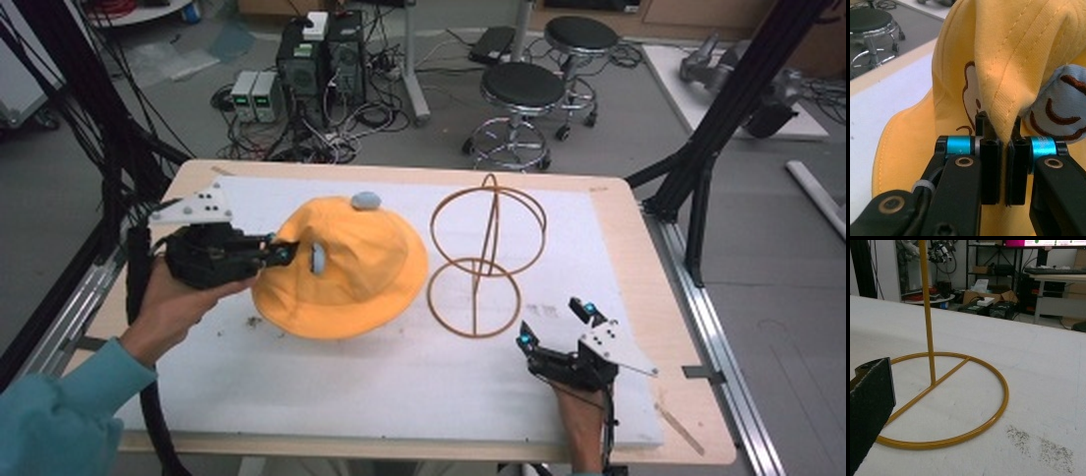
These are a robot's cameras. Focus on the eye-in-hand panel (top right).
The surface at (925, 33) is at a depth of 194.7 cm.
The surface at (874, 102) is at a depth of 40.9 cm.
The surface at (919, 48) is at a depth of 58.8 cm.
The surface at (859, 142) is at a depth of 34.7 cm.
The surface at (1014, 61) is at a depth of 8.5 cm.
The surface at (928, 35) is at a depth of 193.1 cm.
